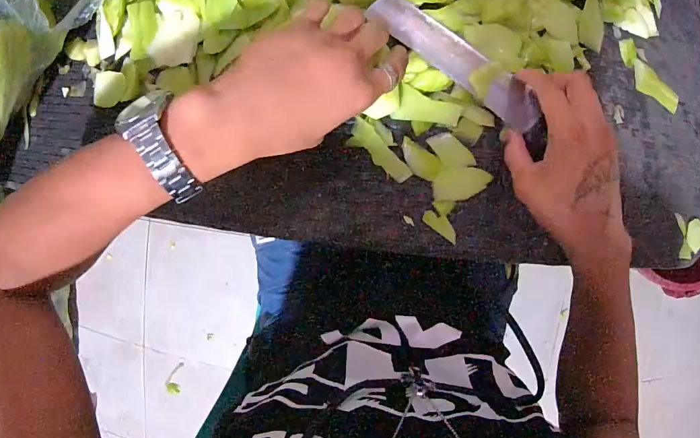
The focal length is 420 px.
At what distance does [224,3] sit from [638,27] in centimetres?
42.4

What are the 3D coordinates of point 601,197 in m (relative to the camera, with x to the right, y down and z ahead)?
(0.183, -0.010, 0.262)

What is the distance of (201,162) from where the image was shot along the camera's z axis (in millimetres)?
235

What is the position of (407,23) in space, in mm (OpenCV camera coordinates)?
(54, -171, 337)

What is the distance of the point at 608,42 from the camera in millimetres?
340

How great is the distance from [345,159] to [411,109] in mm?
73

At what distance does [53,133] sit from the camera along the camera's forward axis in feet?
1.25

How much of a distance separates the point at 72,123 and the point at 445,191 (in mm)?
398

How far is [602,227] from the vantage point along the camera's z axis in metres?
0.27

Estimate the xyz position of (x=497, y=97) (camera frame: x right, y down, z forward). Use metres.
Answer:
(0.132, -0.103, 0.340)

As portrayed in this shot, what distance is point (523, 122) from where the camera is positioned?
1.132ft

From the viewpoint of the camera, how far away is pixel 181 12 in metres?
0.35

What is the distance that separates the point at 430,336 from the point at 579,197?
211 mm

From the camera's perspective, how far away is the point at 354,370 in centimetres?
32.8

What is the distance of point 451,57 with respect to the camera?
1.106ft

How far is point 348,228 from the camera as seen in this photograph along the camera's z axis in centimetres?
37.8
